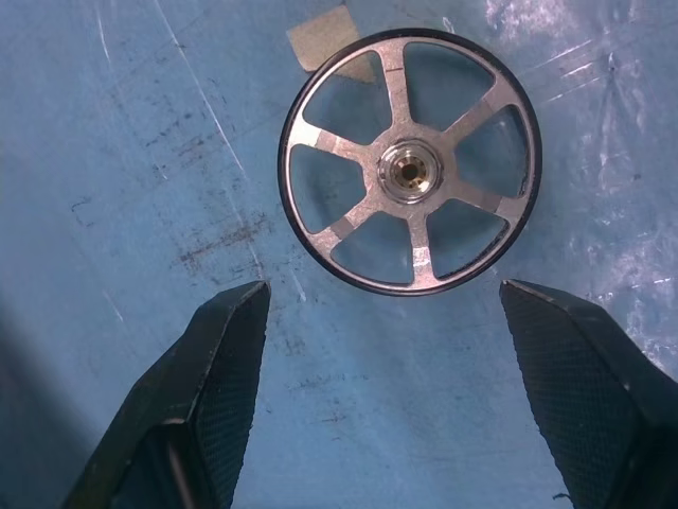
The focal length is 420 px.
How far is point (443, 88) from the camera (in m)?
0.14
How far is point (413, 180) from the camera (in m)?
0.13
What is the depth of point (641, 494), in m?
0.06
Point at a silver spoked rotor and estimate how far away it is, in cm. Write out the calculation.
Location: (410, 172)
Edges: (409, 30), (409, 294)
Apparent size = 294 - 30 = 264 px
True size ≈ 8.5 cm
Distance = focal length × true size / apparent size = 420 × 8.5 / 264 = 13.5 cm
